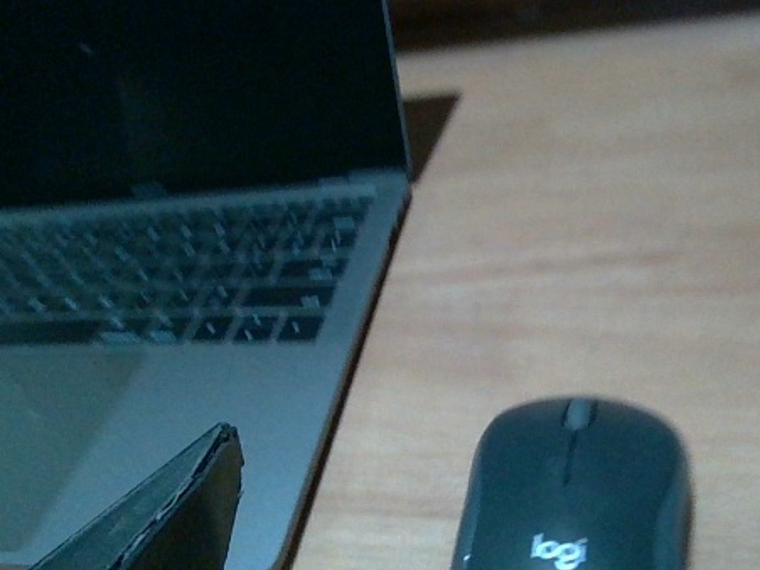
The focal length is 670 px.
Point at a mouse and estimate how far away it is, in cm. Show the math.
Position in the image: (567, 550)
Opposite edges: (455, 545), (684, 550)
Size in pixels = sqrt((684 - 455)^2 + (550 - 545)^2) = 229 px
True size ≈ 5.4 cm
Depth = focal length * true size / size in pixels = 670 * 5.4 / 229 = 15.8 cm
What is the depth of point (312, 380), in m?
0.24
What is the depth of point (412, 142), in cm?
40.0
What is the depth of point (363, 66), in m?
0.32
